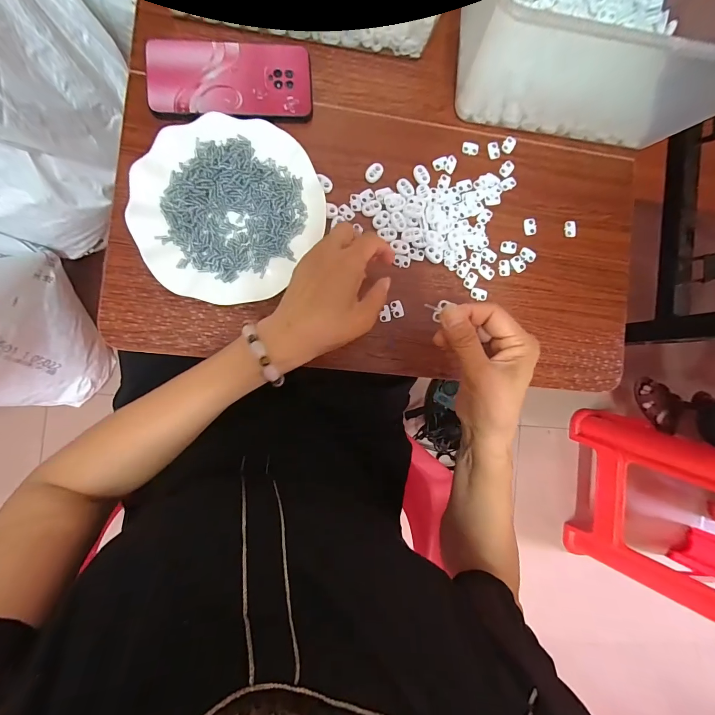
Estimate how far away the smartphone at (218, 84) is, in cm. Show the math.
Edge pixels: (146, 78), (310, 81)
Physical size across the view ≈ 17.5 cm
Size in pixels = √((310 - 146)² + (81 - 78)²) = 164 px
Focal length ≈ 340 px
Depth = focal length × physical size / size in pixels = 340 × 17.5 / 164 = 36.3 cm
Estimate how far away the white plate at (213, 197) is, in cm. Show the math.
Edge pixels: (125, 209), (326, 208)
Physical size across the view ≈ 20.7 cm
Size in pixels = √((326 - 125)² + (209 - 208)²) = 201 px
Depth = focal length × physical size / size in pixels = 340 × 20.7 / 201 = 35.0 cm
